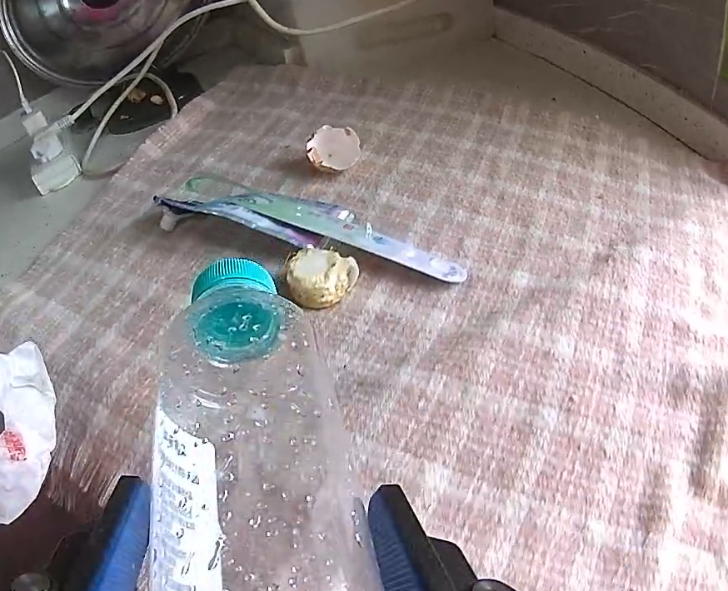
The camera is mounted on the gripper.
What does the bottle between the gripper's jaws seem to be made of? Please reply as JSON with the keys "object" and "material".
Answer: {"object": "bottle", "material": "clear plastic"}
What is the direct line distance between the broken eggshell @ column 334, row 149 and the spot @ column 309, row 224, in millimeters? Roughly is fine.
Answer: About 94 millimetres
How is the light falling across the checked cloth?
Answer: Bright light comes from the right side, washing out parts of the cloth there.
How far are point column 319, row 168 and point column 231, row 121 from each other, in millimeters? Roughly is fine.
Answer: About 147 millimetres
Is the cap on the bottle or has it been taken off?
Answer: On the bottle
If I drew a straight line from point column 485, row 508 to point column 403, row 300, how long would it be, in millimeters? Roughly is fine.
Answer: About 142 millimetres
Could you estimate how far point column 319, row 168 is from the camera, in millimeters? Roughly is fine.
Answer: About 427 millimetres
